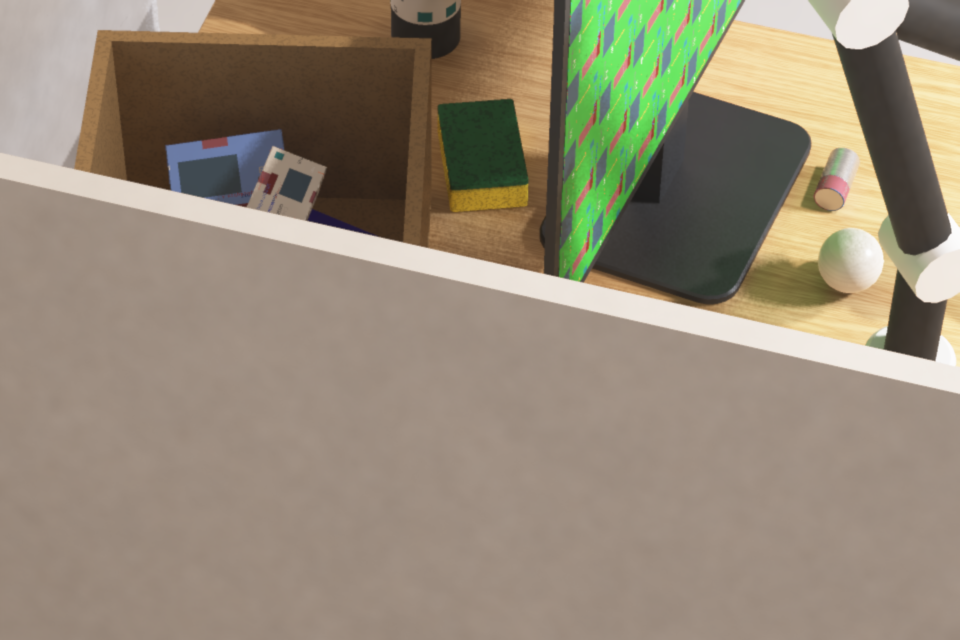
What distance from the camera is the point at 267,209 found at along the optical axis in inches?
85.09

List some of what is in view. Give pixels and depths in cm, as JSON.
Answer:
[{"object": "ball", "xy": [850, 260], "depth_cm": 231.1}, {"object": "sponge", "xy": [482, 155], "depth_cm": 240.4}]

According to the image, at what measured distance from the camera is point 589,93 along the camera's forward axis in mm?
2048

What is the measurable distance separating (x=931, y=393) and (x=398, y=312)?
321 millimetres

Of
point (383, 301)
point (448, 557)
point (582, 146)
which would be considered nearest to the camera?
point (383, 301)

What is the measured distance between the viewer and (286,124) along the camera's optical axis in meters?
2.349

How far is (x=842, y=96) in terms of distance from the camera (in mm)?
2501

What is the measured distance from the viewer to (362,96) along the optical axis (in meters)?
2.324

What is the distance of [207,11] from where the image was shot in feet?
12.351

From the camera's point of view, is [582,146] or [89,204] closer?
[89,204]

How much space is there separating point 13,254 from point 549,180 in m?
0.403

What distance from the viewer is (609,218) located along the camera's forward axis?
87.20 inches

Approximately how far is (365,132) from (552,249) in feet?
1.020

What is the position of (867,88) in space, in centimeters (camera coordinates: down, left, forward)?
(-15.6, -26.1, 198.8)

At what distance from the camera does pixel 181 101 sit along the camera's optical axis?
233.4 centimetres

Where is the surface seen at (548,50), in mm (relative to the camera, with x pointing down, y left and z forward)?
(-232, -59, 2536)

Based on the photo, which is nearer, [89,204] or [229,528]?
[89,204]

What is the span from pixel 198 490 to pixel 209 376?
0.121 meters
